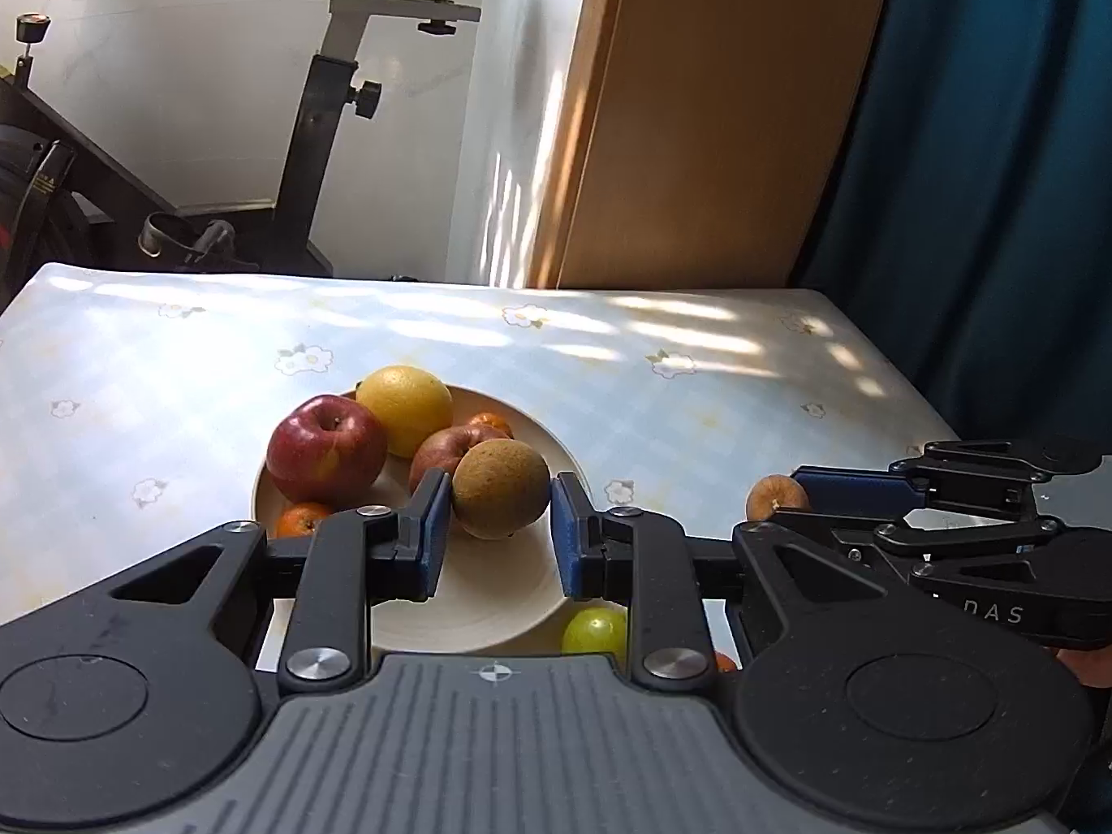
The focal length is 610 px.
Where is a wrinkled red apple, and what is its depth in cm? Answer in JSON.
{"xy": [325, 452], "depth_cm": 30.9}
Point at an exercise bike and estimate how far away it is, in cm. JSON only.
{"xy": [14, 192], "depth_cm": 67.7}
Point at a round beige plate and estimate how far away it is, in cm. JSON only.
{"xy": [497, 588], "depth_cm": 32.0}
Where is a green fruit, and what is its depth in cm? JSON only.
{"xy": [596, 628], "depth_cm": 26.8}
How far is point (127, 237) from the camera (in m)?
0.79
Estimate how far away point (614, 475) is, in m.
0.41
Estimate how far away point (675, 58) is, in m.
0.50
